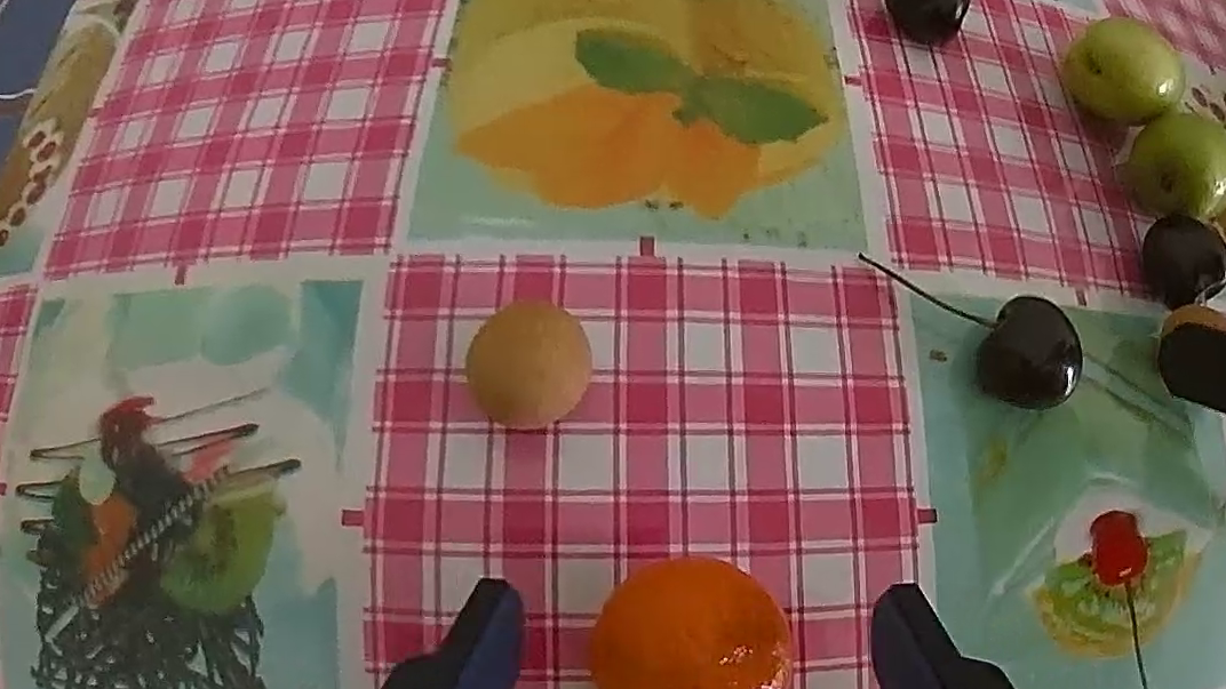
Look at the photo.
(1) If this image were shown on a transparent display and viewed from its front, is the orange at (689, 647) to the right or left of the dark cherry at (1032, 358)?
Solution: Left
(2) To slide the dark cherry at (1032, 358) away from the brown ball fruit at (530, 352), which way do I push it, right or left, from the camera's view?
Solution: Right
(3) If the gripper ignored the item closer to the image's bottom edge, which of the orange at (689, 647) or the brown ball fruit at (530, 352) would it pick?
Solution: The brown ball fruit
